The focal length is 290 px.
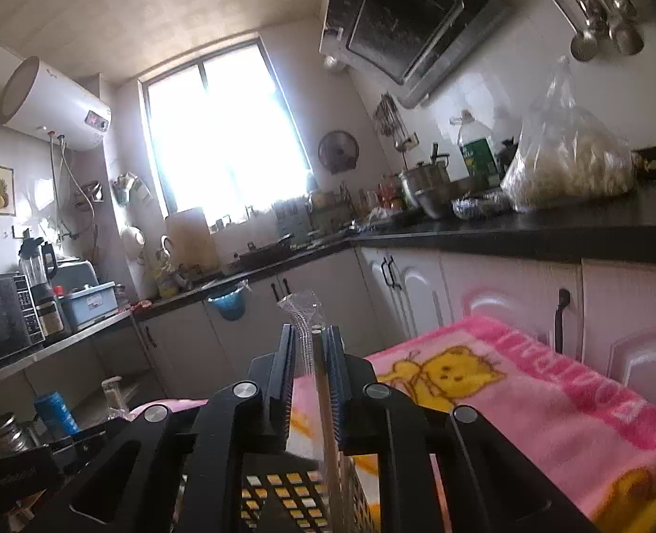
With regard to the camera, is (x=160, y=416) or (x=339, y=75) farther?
(x=339, y=75)

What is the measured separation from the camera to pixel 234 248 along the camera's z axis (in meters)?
1.93

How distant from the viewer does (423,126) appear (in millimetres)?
1376

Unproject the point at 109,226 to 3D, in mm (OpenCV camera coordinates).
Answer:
(-1431, -262, 1489)

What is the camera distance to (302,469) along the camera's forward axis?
149 millimetres

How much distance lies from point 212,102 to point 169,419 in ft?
8.10

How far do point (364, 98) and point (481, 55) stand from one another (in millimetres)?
1269

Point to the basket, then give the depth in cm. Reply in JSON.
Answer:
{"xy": [284, 496], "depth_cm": 15.2}

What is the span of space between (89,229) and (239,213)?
108.8 centimetres

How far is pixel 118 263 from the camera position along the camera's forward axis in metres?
1.52

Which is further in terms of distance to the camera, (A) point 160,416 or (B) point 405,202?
(B) point 405,202

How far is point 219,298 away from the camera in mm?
1264

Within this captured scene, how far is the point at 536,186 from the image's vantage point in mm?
353

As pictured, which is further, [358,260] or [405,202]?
[405,202]

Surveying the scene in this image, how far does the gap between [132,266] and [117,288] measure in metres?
0.30

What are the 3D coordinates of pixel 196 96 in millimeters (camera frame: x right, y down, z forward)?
(-1074, -1418, 1908)

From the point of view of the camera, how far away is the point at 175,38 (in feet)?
4.96

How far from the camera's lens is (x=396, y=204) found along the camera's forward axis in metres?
1.65
